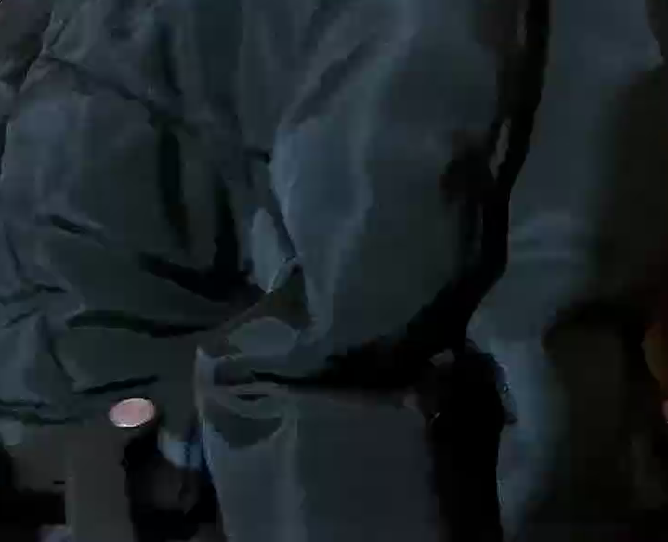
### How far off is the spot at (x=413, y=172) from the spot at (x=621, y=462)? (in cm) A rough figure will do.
5

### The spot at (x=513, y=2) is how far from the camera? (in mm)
84

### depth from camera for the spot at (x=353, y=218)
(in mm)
83

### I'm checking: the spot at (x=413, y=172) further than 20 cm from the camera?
No

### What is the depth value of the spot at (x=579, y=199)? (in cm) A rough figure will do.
8

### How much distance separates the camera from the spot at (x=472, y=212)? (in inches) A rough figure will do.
3

